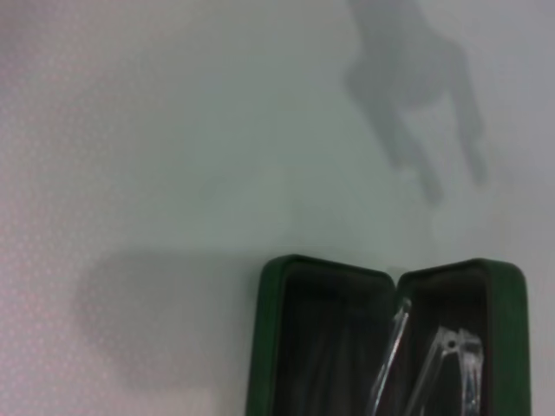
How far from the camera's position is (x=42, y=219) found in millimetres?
164

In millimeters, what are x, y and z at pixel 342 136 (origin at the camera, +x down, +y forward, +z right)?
(-34, 246, 28)

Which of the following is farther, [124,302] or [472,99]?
[472,99]

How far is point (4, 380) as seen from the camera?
0.15 m

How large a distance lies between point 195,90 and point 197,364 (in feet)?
0.34

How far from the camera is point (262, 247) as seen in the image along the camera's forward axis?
210 mm

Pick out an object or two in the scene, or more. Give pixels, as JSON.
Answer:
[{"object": "green glasses case", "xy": [261, 347]}, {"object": "clear glasses", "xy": [470, 360]}]

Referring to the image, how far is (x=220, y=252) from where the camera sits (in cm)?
19.9

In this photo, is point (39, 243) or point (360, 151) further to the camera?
point (360, 151)

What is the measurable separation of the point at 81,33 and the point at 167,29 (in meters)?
0.03

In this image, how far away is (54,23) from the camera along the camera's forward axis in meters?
0.17

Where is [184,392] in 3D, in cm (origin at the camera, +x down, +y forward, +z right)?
(6.3, 18.2, -3.4)

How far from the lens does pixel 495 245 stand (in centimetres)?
30.6

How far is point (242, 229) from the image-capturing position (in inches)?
8.10

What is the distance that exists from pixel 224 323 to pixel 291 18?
13.8 cm

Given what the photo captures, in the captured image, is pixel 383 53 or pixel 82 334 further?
pixel 383 53

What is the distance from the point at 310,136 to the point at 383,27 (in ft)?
0.28

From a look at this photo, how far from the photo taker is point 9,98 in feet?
0.54
